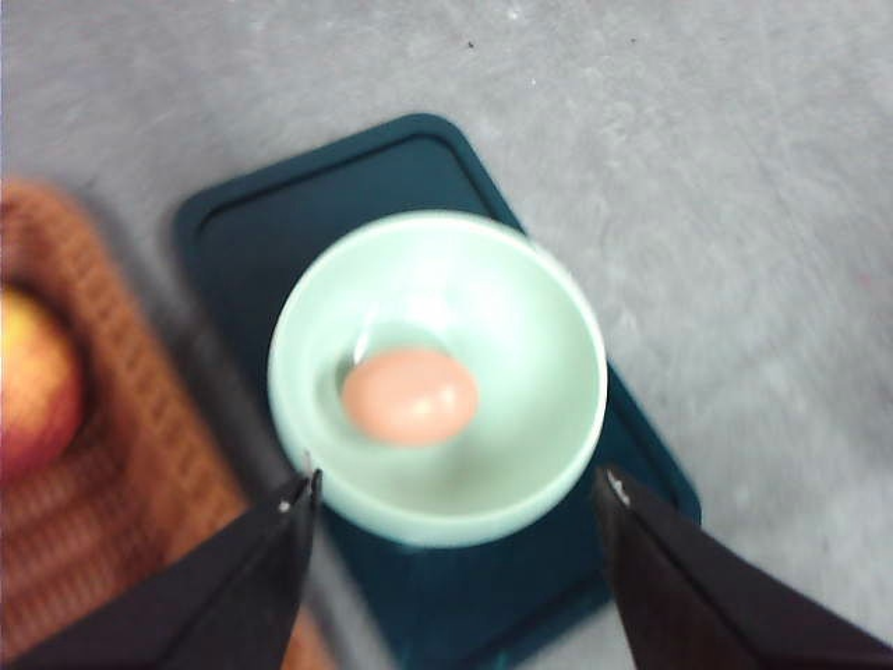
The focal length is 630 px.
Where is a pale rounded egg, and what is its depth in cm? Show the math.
Location: (405, 397)
Opposite edges: (342, 397), (477, 397)
Size in pixels = 477 - 342 = 135 px
Actual size ~ 6.5 cm
Depth = focal length * actual size / size in pixels = 630 * 6.5 / 135 = 30.3 cm
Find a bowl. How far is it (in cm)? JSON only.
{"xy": [456, 285], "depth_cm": 30.8}
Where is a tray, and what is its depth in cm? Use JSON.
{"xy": [476, 606], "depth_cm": 28.4}
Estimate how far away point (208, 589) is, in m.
0.082
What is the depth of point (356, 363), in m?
0.299
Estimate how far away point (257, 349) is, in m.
0.302
